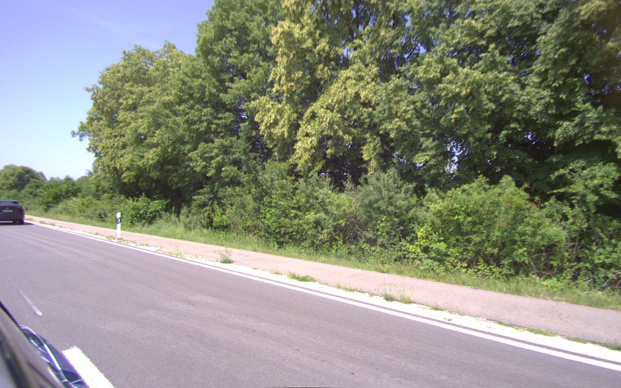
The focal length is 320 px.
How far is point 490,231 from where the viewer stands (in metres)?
7.94

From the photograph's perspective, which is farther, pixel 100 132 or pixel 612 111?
pixel 100 132

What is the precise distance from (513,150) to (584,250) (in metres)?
2.85

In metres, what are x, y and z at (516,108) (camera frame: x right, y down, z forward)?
(5.28, -2.06, 8.09)

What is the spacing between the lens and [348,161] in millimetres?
13488

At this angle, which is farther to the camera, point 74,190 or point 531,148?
point 74,190

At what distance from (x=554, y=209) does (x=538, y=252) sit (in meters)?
1.16

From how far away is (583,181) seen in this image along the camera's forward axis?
6.68 m

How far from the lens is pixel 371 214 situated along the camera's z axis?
10.2m

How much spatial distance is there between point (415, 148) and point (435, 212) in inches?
96.6

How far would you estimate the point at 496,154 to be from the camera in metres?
8.57

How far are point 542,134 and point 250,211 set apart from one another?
10.6 meters

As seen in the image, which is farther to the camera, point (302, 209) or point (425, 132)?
point (302, 209)

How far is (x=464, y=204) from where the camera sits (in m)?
8.46

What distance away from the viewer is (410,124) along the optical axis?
31.7 feet

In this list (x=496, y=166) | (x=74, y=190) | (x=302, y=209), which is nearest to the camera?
(x=496, y=166)

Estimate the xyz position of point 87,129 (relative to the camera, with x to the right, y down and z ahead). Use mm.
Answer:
(-20272, -5745, 29934)

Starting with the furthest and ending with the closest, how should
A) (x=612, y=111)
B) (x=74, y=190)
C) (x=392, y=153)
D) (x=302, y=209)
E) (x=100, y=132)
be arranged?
(x=74, y=190)
(x=100, y=132)
(x=392, y=153)
(x=302, y=209)
(x=612, y=111)

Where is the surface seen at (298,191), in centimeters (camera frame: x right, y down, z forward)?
(-28, -6, 1206)

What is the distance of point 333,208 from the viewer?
11205mm

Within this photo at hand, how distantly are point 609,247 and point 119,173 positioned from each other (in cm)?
3111

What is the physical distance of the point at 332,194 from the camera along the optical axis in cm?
1184

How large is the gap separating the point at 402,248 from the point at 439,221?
138 cm
